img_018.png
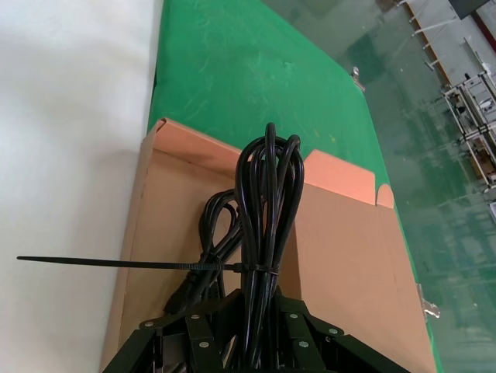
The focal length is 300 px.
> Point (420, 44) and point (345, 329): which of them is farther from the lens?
point (420, 44)
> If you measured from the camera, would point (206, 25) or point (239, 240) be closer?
point (239, 240)
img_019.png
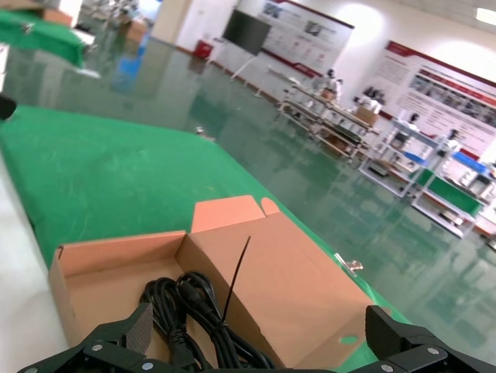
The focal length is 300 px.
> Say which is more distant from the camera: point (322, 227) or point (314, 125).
point (314, 125)
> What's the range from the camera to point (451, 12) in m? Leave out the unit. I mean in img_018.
5.01
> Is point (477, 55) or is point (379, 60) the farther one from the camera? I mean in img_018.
point (477, 55)
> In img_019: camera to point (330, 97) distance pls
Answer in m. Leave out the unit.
5.11
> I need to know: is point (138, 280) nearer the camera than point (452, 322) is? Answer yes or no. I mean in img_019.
yes
